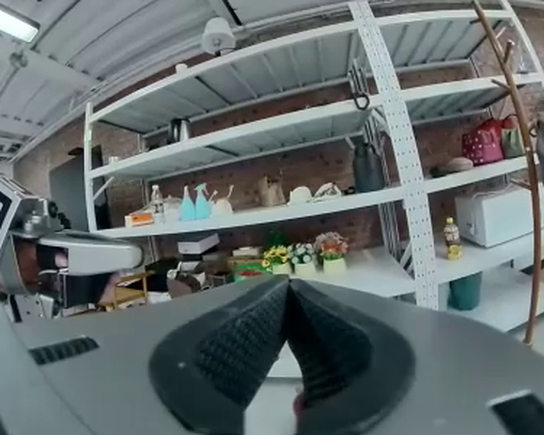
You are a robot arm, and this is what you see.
Depth comparison of the spot at (208, 168) and the spot at (121, 193): the farther is the spot at (121, 193).
From where the picture was taken, the spot at (179, 92) is about 1.24 metres away.
Comparing the spot at (105, 90) and the spot at (126, 290), the more distant object is the spot at (105, 90).
In this photo, of the spot at (499, 183) and the spot at (167, 245), the more distant one is the spot at (167, 245).
A straight line from the spot at (126, 290) to the spot at (179, 92) would be 1.31 metres long.
